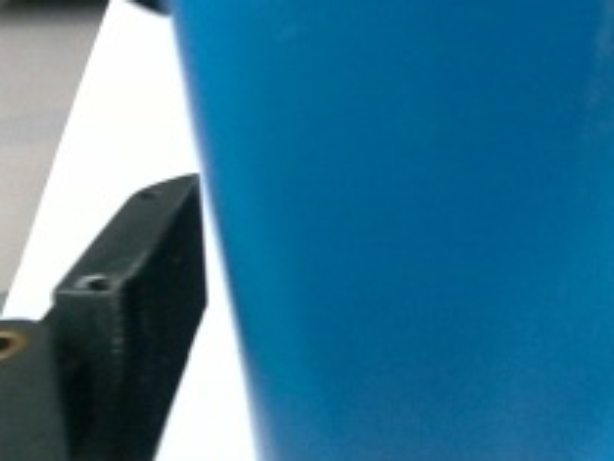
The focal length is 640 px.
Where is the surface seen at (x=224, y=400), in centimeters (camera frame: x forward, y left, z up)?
(19.5, 2.4, -5.1)

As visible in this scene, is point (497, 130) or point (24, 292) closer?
point (497, 130)

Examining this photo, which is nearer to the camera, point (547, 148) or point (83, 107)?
point (547, 148)

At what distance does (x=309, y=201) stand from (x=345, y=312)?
0.033 feet

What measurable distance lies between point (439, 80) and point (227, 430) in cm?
16.8

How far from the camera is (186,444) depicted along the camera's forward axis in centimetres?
18.6

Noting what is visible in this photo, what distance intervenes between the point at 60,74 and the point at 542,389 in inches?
66.57

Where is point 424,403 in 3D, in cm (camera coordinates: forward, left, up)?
(5.3, -1.0, -1.4)

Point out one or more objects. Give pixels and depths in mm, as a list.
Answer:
- bottle [518, 174]: 39 mm

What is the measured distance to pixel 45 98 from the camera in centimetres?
148.7

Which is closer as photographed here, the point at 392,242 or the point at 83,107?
the point at 392,242

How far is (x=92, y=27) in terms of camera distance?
1.756 meters

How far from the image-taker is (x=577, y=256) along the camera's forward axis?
0.142 ft

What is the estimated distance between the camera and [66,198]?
0.874 feet

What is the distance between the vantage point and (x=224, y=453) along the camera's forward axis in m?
0.183

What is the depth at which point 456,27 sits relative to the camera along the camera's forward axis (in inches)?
1.35

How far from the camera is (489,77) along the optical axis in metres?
0.036

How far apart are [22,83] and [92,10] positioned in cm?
42.1
